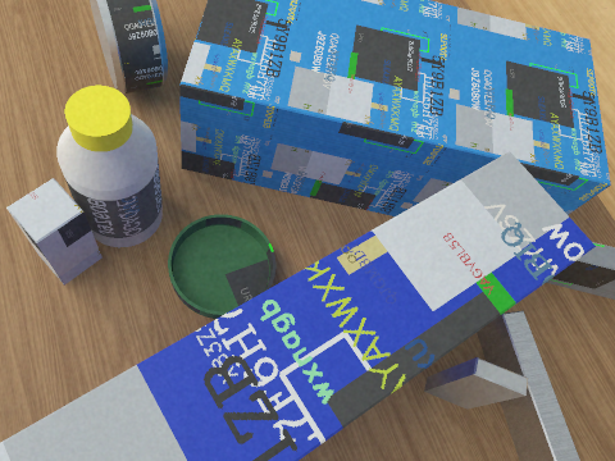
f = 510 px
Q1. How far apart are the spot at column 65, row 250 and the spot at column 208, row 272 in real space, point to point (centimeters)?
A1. 8.7

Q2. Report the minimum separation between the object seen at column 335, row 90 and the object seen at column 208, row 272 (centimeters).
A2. 3.4

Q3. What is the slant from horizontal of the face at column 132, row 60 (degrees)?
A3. 74

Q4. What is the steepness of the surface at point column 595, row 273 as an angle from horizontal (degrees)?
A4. 90

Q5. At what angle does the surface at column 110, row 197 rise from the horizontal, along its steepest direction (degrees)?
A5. 89

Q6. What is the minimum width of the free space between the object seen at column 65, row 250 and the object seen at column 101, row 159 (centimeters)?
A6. 0.4

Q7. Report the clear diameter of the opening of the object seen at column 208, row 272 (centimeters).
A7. 6.3

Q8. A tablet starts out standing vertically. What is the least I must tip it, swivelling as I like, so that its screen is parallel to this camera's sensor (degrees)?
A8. 62

